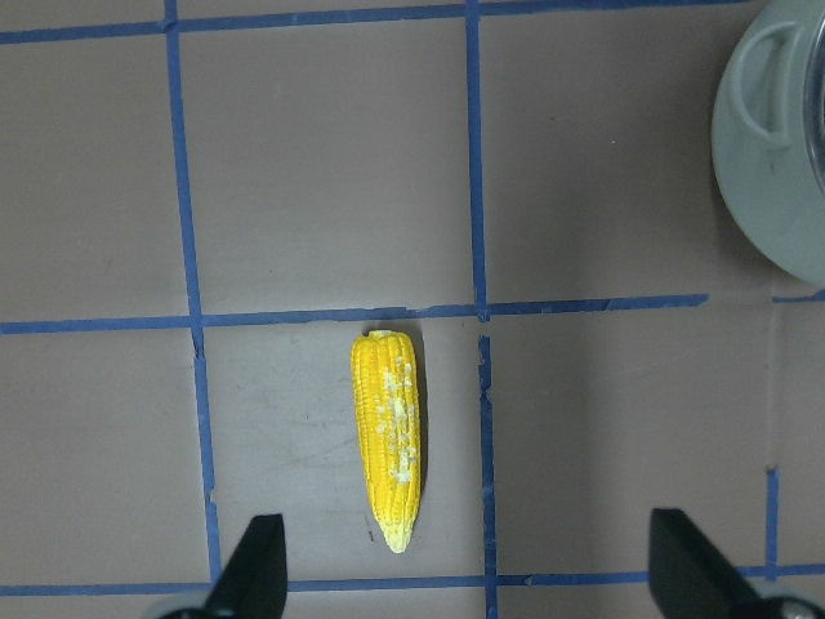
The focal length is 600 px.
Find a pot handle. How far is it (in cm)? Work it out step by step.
Position in the image: (786, 31)
Edges: (756, 137), (768, 26)
Size in the image = √((768 - 756)² + (137 - 26)²) = 112 px
Actual size ≈ 6.2 cm
Distance from the camera = focal length × actual size / size in the image = 600 × 6.2 / 112 = 33.2 cm
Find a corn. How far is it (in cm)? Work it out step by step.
Position in the image: (384, 390)
Edges: (380, 330), (397, 552)
Size in the image = √((397 - 380)² + (552 - 330)²) = 223 px
Actual size ≈ 18.4 cm
Distance from the camera = focal length × actual size / size in the image = 600 × 18.4 / 223 = 49.5 cm
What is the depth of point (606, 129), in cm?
47.8
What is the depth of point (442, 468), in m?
0.515
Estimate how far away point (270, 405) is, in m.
0.512
